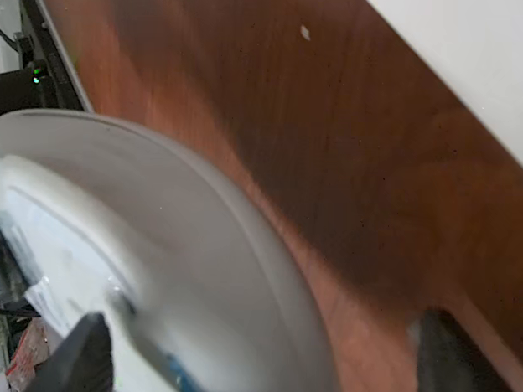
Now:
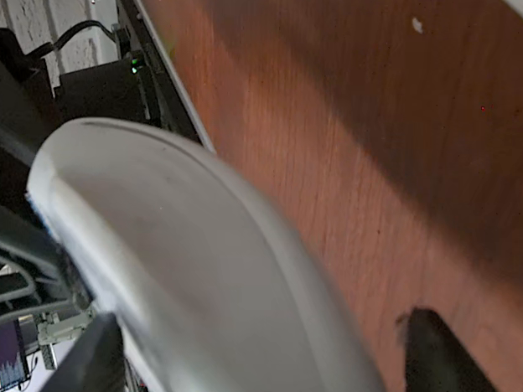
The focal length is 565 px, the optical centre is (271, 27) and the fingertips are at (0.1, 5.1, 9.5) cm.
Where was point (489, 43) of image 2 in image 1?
[366, 47]
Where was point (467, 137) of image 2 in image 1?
[346, 138]
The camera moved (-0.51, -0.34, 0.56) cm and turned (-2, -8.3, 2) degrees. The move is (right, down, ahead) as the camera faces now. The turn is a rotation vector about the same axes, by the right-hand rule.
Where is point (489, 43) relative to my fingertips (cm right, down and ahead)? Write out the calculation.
Match in image 1: (366, 47)
Lens distortion: small
Without the rotation = (366, 47) rotated by (2, 8.3, -2) degrees = (453, 23)
Parallax in x = 453 - 489 = -36 px
Pixels from centre = 453 - 271 = 182 px
Depth = (focal length · move right - pixels from centre · move ahead) / parallax = (565 · (-0.51) - 182 · 0.56) / (-36) = (-288.15 - 101.92) / (-36) = -390.07 / (-36) = 10.8 cm
Right of the camera = (x - centre x) · depth / focal length = (489 - 271) · 10.8 / 565 = 4.2 cm
Down from the camera = (y - centre y) · depth / focal length = (43 - 27) · 10.8 / 565 = 0.3 cm
Offset = (right, down, depth) - fingertips = (4.2, 0.3, 10.8) - (0.1, 5.1, 9.5) = (4.1, -4.8, 1.3) cm
Between the fingers? no
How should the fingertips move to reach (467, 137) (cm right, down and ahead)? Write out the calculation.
Match in image 1: (346, 138)
Lens distortion: small
Without the rotation = (346, 138) rotated by (2, 8.3, -2) degrees = (434, 117)
Parallax in x = 434 - 467 = -33 px
Pixels from centre = 434 - 271 = 163 px
Depth = (focal length · move right - pixels from centre · move ahead) / parallax = (565 · (-0.51) - 163 · 0.56) / (-33) = (-288.15 - 91.28) / (-33) = -379.43 / (-33) = 11.5 cm
Right of the camera = (x - centre x) · depth / focal length = (467 - 271) · 11.5 / 565 = 4.0 cm
Down from the camera = (y - centre y) · depth / focal length = (137 - 27) · 11.5 / 565 = 2.2 cm
Offset = (right, down, depth) - fingertips = (4.0, 2.2, 11.5) - (0.1, 5.1, 9.5) = (3.9, -2.9, 2.0) cm
Between the fingers? no
